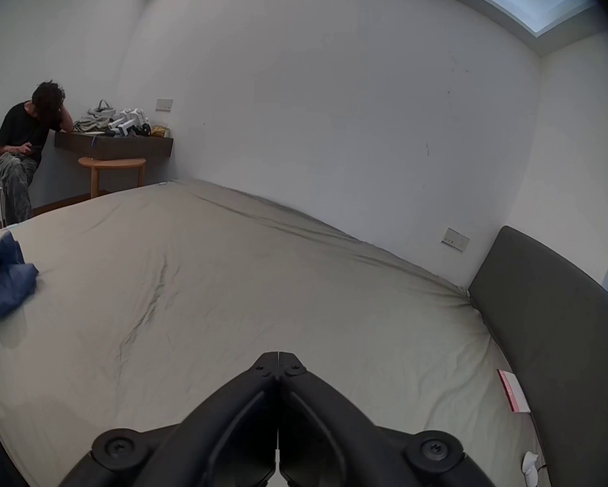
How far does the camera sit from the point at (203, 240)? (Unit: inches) Somewhere near 29.0 in.
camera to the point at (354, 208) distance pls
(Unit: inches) 51.2 in, roughly.
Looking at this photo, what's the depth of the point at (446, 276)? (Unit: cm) Roughly 128.3 cm from the viewpoint.
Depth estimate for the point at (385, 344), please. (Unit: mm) It's about 571 mm away.
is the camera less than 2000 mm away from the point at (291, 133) Yes.
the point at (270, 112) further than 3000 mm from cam No.
